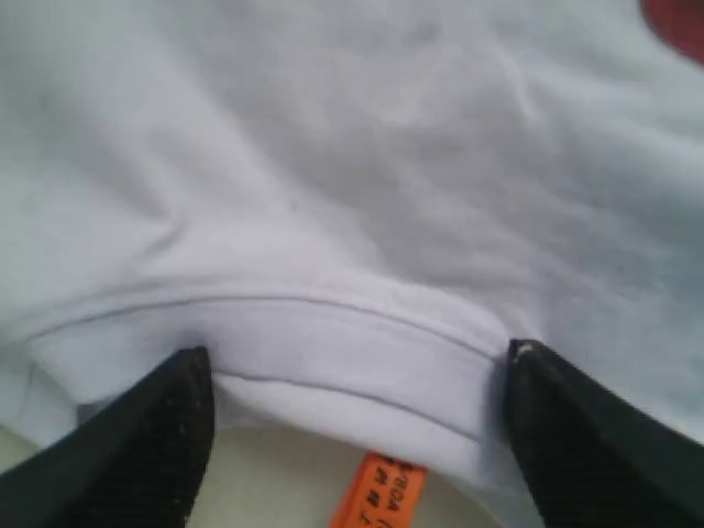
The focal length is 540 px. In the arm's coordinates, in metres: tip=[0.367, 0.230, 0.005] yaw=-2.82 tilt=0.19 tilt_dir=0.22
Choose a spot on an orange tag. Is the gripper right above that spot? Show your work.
Orange tag: at (380, 496)
Going straight down, the gripper lands at: (357, 383)
Error right in the image ≈ 0.006 m
Error up in the image ≈ -0.026 m
Image right, in the arm's axes = (cos(yaw), sin(yaw)) = (cos(-2.82), sin(-2.82)) = (-0.949, -0.316)
Image up, in the arm's axes = (-sin(yaw), cos(yaw)) = (0.316, -0.949)
Move = error right × image right + error up × image up = 0.006 × (-0.949, -0.316) + (-0.026) × (0.316, -0.949) = (-0.014, 0.023) m
Target = tip + move = (0.367, 0.230) + (-0.014, 0.023) = (0.353, 0.253) m
Distance to move = √((-0.014)² + 0.023²) = 0.027 m
Lined up (within 0.02 m)? 0.027 ≥ 0.02, so no
